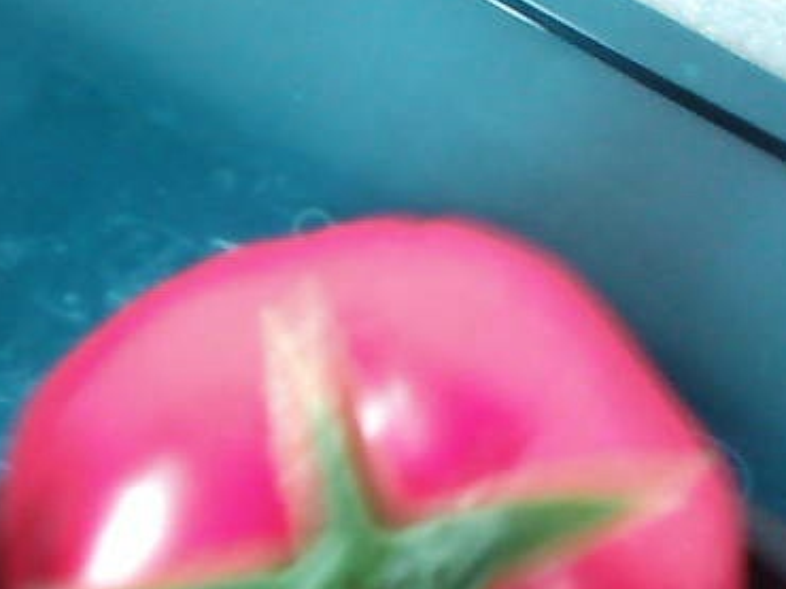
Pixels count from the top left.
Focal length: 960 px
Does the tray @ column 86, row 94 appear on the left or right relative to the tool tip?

left

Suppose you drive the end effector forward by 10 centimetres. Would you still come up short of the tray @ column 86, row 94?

nope

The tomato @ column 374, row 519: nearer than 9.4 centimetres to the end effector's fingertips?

yep

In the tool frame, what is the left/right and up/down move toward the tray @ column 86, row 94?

4.6 centimetres left, 4.3 centimetres up

